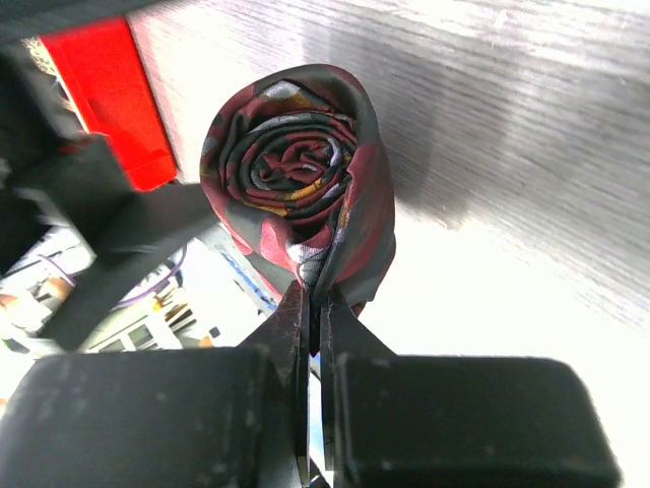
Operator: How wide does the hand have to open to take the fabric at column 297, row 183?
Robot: Around 6.0cm across.
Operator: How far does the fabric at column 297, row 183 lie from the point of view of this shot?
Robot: That's 13.6cm.
